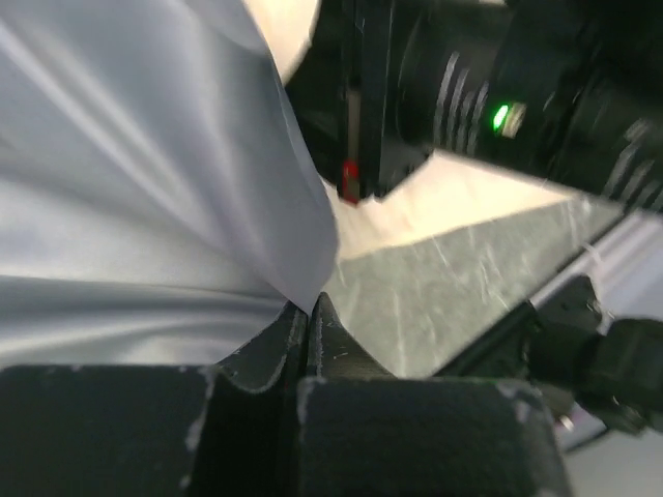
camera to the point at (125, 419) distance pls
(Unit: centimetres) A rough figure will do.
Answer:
About 3 centimetres.
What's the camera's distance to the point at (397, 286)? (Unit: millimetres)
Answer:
About 357 millimetres from the camera.
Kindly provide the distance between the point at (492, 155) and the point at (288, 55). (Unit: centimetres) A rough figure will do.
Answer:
Best guess: 22 centimetres.
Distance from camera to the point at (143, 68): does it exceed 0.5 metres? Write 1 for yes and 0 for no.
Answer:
0
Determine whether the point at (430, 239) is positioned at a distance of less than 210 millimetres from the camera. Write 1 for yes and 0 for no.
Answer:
0
